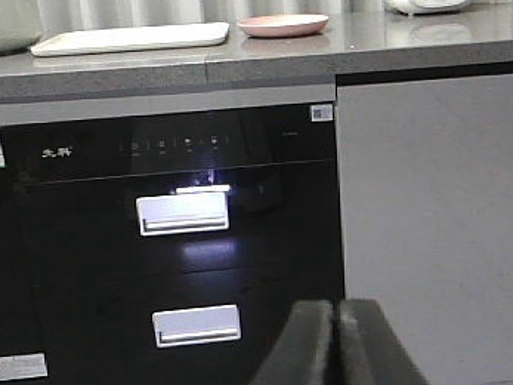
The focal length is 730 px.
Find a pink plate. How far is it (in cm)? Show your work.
Position in the image: (283, 24)
Endpoints: (241, 28), (326, 24)
Apparent span = √((326 − 241)² + (28 − 24)²) = 85 px
True span ≈ 17.5 cm
Depth = focal length × true span ÷ apparent span = 730 × 17.5 ÷ 85 = 150.3 cm
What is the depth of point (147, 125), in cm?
132.3
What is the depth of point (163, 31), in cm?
162.6
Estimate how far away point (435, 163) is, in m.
1.39
